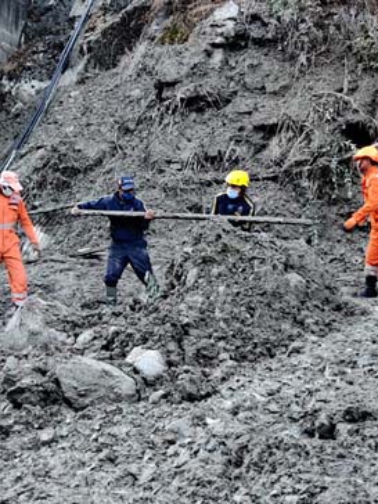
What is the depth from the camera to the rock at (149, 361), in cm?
529.7
